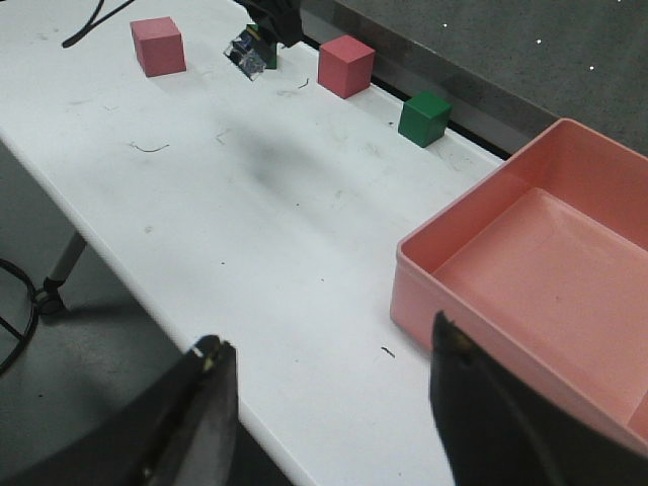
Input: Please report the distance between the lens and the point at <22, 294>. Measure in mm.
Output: 1318 millimetres.
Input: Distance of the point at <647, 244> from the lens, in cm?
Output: 57.9 centimetres.
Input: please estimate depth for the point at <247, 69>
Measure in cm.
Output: 52.3 centimetres.
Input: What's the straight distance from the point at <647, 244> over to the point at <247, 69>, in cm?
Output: 49.2 centimetres.
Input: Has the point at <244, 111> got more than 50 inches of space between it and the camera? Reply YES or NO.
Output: NO.
